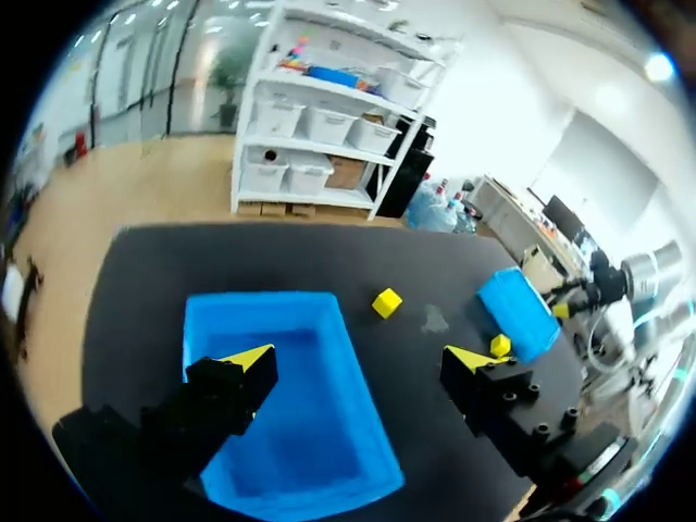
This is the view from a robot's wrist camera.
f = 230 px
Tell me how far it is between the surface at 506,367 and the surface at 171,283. 378 mm
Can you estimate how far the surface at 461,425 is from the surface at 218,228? 521 mm
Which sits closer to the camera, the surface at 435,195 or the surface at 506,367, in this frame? the surface at 506,367
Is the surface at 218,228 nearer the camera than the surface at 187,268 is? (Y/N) N
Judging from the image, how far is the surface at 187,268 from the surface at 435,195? 1913 mm
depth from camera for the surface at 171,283 252 mm
